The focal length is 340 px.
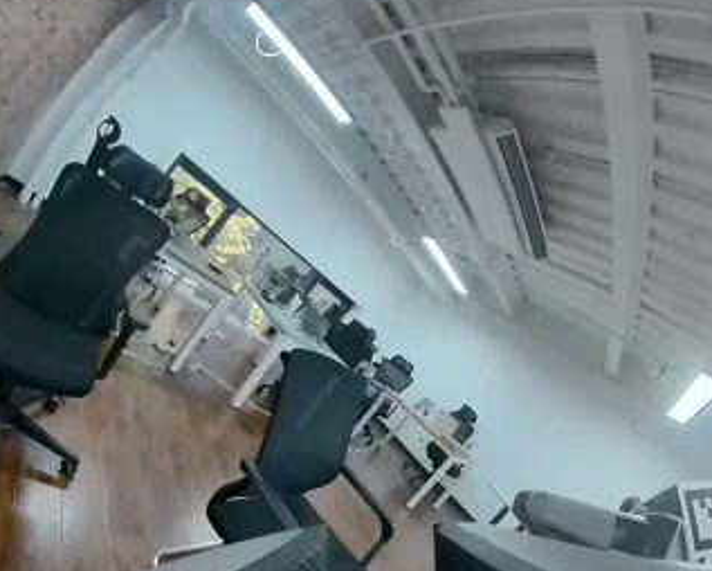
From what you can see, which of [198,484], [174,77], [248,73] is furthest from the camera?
[248,73]

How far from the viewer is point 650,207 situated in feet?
6.011

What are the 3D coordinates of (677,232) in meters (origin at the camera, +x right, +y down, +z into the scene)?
(2.185, -0.468, 1.806)

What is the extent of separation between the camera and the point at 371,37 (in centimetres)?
215.3

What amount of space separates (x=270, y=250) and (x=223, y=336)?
1.431 meters

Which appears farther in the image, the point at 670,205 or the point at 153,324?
the point at 153,324

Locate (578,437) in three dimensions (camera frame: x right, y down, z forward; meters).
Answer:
(2.700, 1.752, 3.317)

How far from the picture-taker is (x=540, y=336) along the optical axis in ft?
13.815

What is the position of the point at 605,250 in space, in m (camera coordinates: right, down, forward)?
(2.171, -0.385, 2.583)

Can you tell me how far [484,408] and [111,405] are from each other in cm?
409.7

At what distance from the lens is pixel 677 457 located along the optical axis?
8.383 feet

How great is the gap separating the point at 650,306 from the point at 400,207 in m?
3.335

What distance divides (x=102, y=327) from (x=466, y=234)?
12.228ft

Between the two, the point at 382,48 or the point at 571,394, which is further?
the point at 571,394

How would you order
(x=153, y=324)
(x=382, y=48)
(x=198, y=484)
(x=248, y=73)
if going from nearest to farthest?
(x=198, y=484), (x=382, y=48), (x=153, y=324), (x=248, y=73)

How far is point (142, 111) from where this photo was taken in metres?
3.091

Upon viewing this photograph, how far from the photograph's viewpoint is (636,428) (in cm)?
299.5

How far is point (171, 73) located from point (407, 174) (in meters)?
2.953

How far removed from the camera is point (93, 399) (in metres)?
1.406

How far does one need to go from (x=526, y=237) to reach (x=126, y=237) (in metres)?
2.866

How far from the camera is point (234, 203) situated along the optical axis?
4120mm

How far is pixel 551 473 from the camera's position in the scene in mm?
3260
